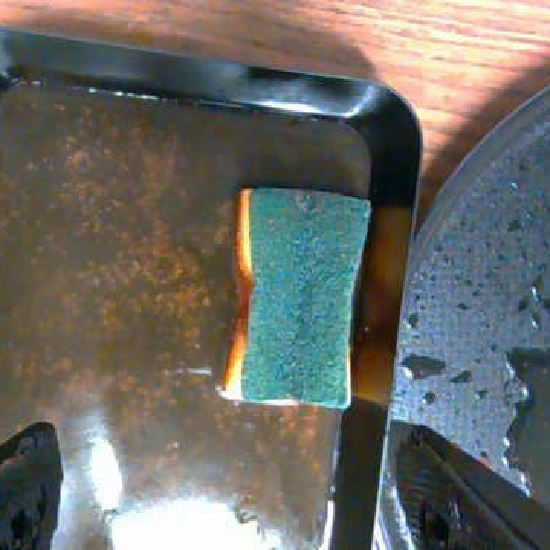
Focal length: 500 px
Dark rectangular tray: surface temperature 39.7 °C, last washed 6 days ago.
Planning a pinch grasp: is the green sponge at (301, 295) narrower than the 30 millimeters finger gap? no
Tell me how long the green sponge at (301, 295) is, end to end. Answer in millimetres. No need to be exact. roughly 88 millimeters
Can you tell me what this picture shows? A green-topped sponge lies in a dark, stained metal tray on a wooden surface, next to a round, dark, wet pan-like object, with black gripper fingers at the bottom edge.
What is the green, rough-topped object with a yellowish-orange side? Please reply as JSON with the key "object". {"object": "sponge"}
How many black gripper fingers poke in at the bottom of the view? Two
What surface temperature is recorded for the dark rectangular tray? The tray's recorded surface temperature is 39.7 °C.
